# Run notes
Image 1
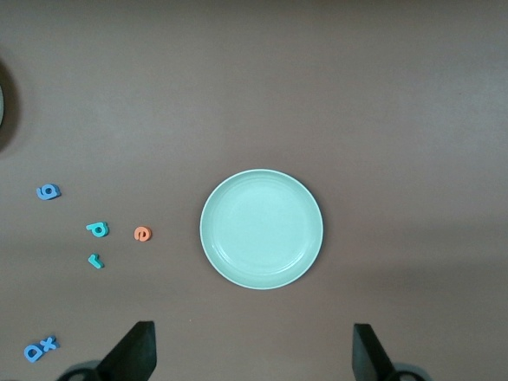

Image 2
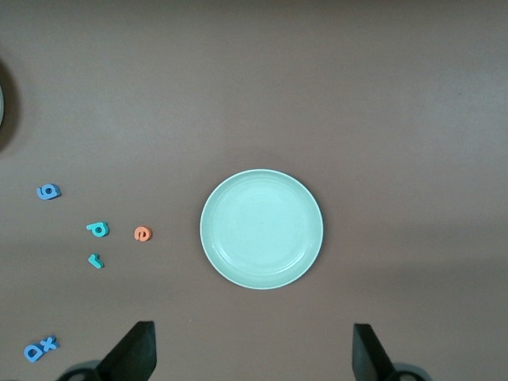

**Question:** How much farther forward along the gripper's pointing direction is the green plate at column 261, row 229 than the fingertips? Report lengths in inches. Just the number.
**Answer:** 15.7

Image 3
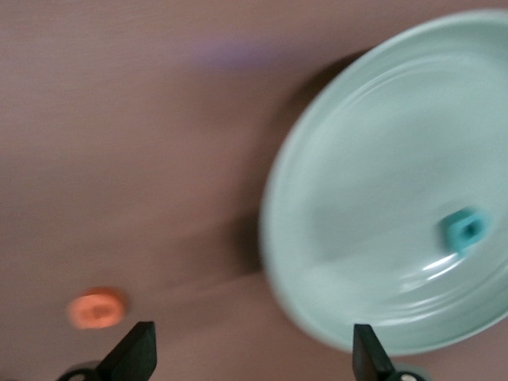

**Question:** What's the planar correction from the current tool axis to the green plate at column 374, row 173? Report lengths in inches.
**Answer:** right 2.5, then up 3.0

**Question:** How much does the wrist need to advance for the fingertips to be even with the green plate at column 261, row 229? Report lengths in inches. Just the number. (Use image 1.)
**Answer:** 15.7

